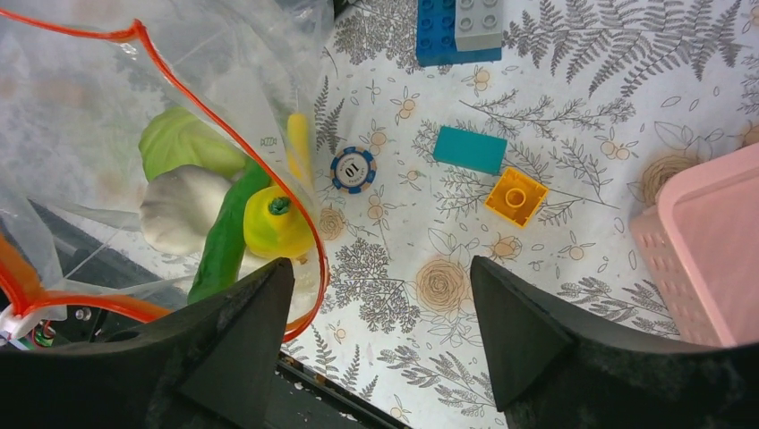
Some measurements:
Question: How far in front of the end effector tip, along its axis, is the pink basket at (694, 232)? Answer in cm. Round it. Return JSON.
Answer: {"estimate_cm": 7}

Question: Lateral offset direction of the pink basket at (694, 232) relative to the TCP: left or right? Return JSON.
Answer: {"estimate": "right"}

